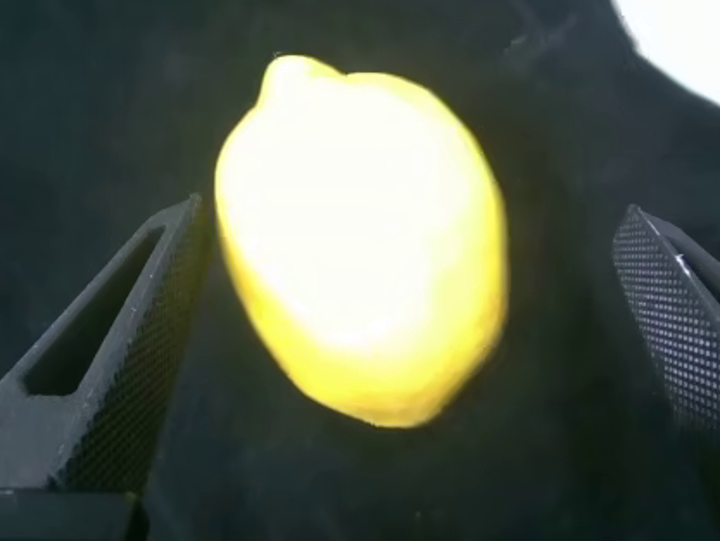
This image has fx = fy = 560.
camera to the lemon distance pls
~104 millimetres.
Width of the lemon please.
~56 millimetres.
